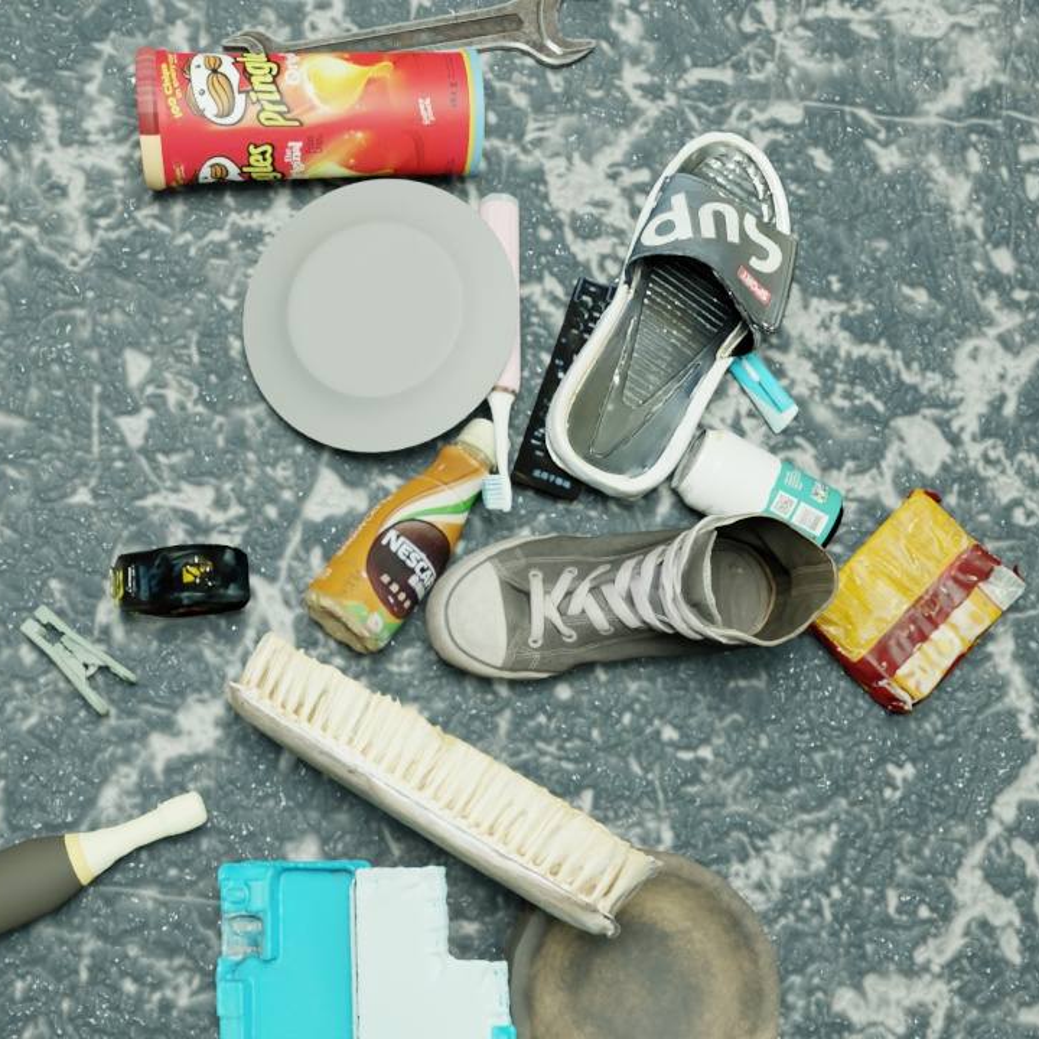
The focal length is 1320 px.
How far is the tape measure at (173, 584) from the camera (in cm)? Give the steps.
Edges: (112, 584), (248, 578)
Actual span across the view ≈ 8.3 cm
Apparent span = sqrt((248 - 112)^2 + (584 - 578)^2) = 136 px
Distance = focal length * actual span / apparent span = 1320 * 8.3 / 136 = 80.6 cm
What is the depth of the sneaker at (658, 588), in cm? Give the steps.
Edges: (426, 619), (837, 575)
Actual span across the view ≈ 24.9 cm
Apparent span = sqrt((837 - 426)^2 + (619 - 575)^2) = 413 px
Distance = focal length * actual span / apparent span = 1320 * 24.9 / 413 = 79.6 cm
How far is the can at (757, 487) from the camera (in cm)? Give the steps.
Edges: (682, 457), (833, 535)
Actual span across the view ≈ 11.0 cm
Apparent span = sqrt((833 - 682)^2 + (535 - 457)^2) = 170 px
Distance = focal length * actual span / apparent span = 1320 * 11.0 / 170 = 85.4 cm
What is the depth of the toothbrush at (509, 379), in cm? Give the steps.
Edges: (499, 193), (503, 512)
Actual span across the view ≈ 20.4 cm
Apparent span = sqrt((503 - 499)^2 + (512 - 193)^2) = 319 px
Distance = focal length * actual span / apparent span = 1320 * 20.4 / 319 = 84.4 cm
